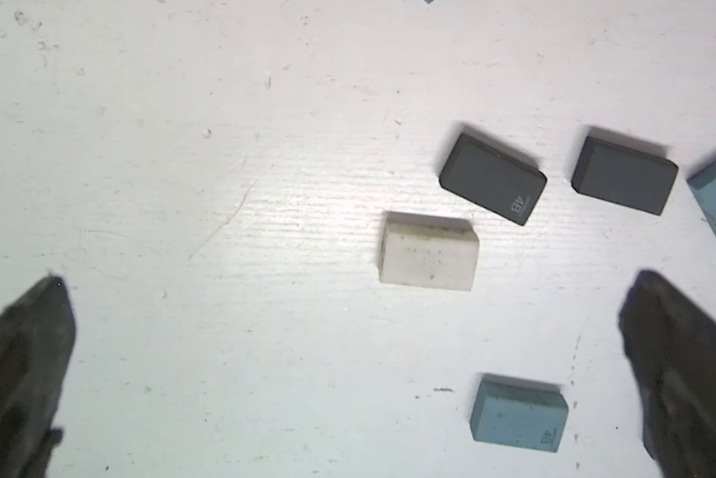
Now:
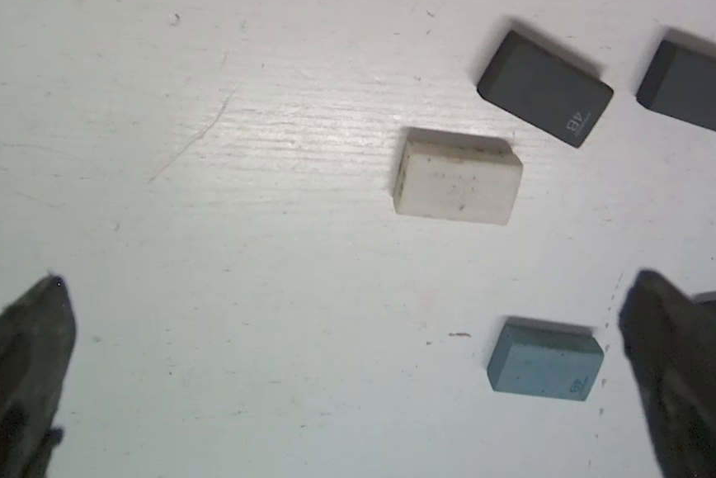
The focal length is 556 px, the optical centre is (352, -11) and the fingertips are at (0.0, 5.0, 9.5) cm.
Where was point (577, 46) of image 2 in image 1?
[518, 143]
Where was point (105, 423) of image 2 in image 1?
[153, 463]
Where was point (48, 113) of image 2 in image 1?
[116, 206]
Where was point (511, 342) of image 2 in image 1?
[485, 396]
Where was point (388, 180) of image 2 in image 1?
[374, 255]
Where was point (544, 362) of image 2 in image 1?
[515, 414]
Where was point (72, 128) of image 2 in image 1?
[133, 217]
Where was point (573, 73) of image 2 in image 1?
[513, 165]
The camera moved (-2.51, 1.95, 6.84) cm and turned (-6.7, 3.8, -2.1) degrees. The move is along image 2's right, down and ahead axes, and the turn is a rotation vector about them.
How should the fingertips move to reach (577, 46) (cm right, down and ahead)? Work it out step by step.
In image 1: (518, 143)
Lens distortion: small
Corrected for the turn = (518, 143) rotated by (6.7, -3.8, 2.1) degrees = (471, 78)
Shift in x = 471 - 577 = -106 px
Pixels from centre = 471 - 352 = 119 px
Depth = (focal length * move right - pixels from centre * move ahead) / shift = (556 * (-2.51) - 119 * 6.84) / (-106) = (-1395.56 - 813.96) / (-106) = -2209.52 / (-106) = 20.8 cm
Right of the camera: about 8.5 cm
Down from the camera: about 2.0 cm
From the fingertips = (right, down, depth) - fingertips = (8.5, 2.0, 20.8) - (0.0, 5.0, 9.5) = (8.5, -3.0, 11.3) cm
Would the fingertips close on that exact spot? no
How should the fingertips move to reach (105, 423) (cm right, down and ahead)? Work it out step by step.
In image 1: (153, 463)
Lens distortion: small, but non-square pixels can throw off triangulation
Estimated depth: about 22.1 cm
Right of the camera: about -9.8 cm
Down from the camera: about 16.2 cm
From the fingertips = (right, down, depth) - fingertips = (-9.8, 16.2, 22.1) - (0.0, 5.0, 9.5) = (-9.8, 11.2, 12.6) cm
Would the fingertips close on that exact spot? no
